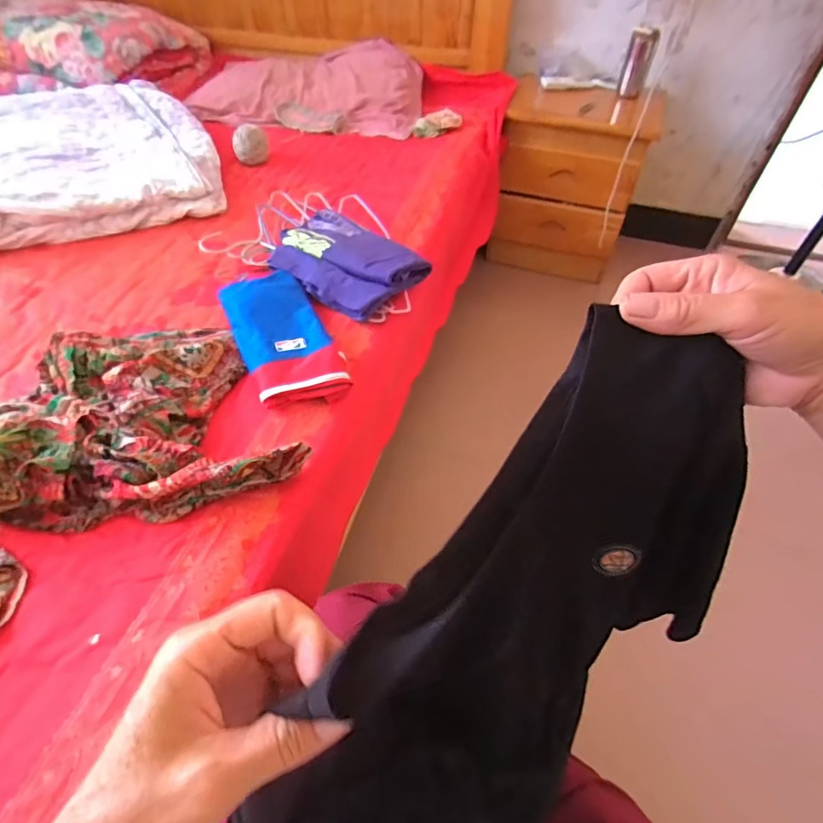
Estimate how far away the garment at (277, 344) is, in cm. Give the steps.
Endpoints: (255, 277), (308, 398)
Real size: about 20.6 cm
Size in pixels = sqrt((308 - 255)^2 + (398 - 277)^2) = 132 px
Focal length: about 480 px
Distance = focal length * real size / size in pixels = 480 * 20.6 / 132 = 74.9 cm
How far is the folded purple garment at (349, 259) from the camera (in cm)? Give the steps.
Endpoints: (283, 230), (404, 292)
Real size: about 24.9 cm
Size in pixels = sqrt((404 - 283)^2 + (292 - 230)^2) = 136 px
Distance = focal length * real size / size in pixels = 480 * 24.9 / 136 = 87.9 cm
